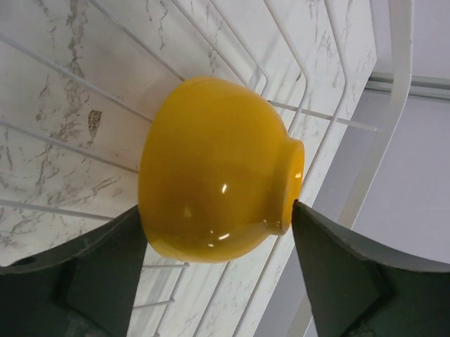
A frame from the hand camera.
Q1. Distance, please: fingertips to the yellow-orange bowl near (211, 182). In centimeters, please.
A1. About 4 centimeters straight-line.

